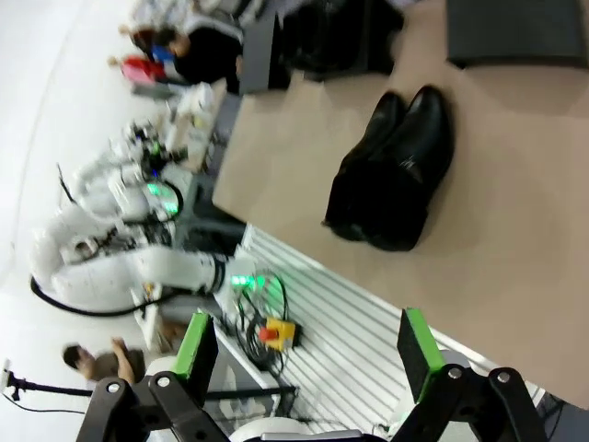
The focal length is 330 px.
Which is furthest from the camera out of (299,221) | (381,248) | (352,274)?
(299,221)

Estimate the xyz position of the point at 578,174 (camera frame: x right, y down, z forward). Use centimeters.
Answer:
(34.0, -6.4, 29.2)

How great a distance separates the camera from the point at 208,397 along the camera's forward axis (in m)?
0.628

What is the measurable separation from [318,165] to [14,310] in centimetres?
364.8

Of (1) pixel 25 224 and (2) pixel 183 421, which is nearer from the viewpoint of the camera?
(2) pixel 183 421

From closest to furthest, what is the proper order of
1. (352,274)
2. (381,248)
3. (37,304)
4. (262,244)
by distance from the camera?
(381,248) → (352,274) → (262,244) → (37,304)

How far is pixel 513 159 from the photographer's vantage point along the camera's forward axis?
37.0cm

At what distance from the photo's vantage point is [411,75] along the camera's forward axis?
1.769 ft

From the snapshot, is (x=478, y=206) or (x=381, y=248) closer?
(x=478, y=206)

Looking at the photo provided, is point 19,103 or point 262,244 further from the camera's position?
point 19,103

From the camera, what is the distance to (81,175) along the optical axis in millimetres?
1727

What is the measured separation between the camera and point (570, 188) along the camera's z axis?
301 mm

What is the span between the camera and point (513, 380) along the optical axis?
0.085m

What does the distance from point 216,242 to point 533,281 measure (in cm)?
249.7

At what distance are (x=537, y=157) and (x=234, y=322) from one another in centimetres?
102.1

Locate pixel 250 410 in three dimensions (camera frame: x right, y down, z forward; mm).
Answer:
(-134, 545, 885)

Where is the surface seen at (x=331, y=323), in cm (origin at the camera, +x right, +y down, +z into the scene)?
(8.8, 23.4, 78.5)

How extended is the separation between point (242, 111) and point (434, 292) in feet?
3.105

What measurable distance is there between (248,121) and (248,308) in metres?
0.616

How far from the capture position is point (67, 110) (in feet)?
11.896

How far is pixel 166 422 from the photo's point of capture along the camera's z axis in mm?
91

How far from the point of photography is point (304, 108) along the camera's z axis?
0.810 m

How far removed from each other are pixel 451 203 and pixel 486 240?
0.260 feet
